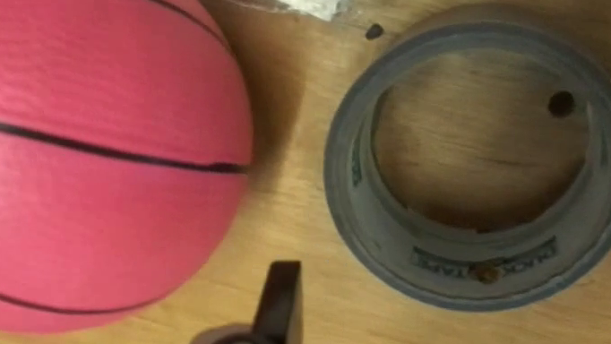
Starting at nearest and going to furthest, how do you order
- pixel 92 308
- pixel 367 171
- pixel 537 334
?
pixel 92 308
pixel 367 171
pixel 537 334

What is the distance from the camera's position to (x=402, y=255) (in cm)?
21.6

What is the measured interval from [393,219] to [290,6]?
8.3cm

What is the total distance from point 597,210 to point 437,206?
65 mm

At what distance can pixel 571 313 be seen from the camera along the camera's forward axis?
9.70 inches

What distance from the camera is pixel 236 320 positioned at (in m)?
0.29

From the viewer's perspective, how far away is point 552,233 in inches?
8.39

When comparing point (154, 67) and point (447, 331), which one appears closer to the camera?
point (154, 67)

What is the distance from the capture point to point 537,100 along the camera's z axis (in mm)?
224

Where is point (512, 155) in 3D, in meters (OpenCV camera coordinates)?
(0.074, -0.006, 0.232)

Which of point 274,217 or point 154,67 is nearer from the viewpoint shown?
point 154,67

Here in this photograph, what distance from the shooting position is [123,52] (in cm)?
17.3

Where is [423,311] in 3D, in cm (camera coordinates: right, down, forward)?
(4.8, 5.7, 26.3)

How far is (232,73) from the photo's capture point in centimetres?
20.5

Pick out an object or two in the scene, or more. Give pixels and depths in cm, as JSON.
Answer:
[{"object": "ball", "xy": [30, 127], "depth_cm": 16.4}, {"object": "tape roll", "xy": [460, 252], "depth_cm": 22.8}]

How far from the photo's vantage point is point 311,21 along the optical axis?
23.6 centimetres

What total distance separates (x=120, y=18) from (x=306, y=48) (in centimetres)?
8.0

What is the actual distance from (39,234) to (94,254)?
15mm
